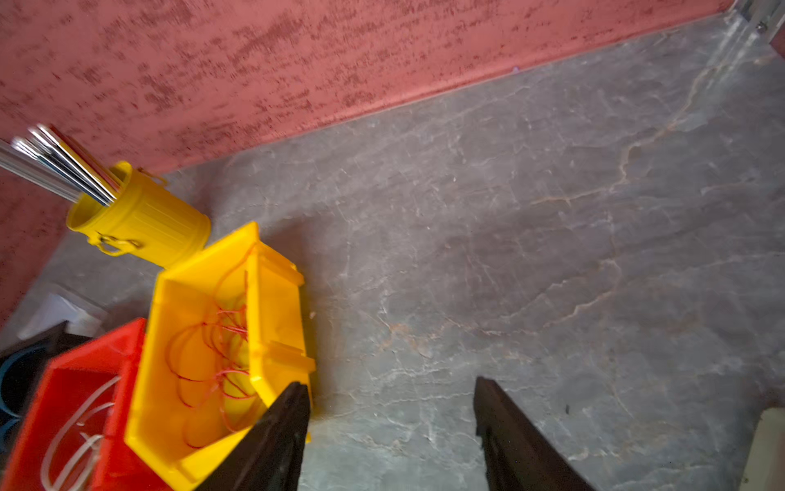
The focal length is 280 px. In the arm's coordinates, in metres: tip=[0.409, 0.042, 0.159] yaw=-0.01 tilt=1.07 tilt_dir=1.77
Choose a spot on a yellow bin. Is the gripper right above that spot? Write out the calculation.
Yellow bin: pixel (272, 298)
Spot straight below the gripper: (453, 415)
Error right in the image ≈ -0.143 m
Error up in the image ≈ 0.082 m
Image right, in the arm's axes = (cos(yaw), sin(yaw)) = (cos(-0.01), sin(-0.01)) = (1.000, -0.010)
Image up, in the arm's axes = (-sin(yaw), cos(yaw)) = (0.010, 1.000)
Move = error right · image right + error up · image up = -0.143 · (1.000, -0.010) + 0.082 · (0.010, 1.000) = (-0.142, 0.083) m
New position = tip + move = (0.409, 0.042) + (-0.142, 0.083) = (0.267, 0.125) m
Length of the move = √((-0.142)² + 0.083²) = 0.164 m
Lined up (within 0.02 m)? 0.164 ≥ 0.02, so no
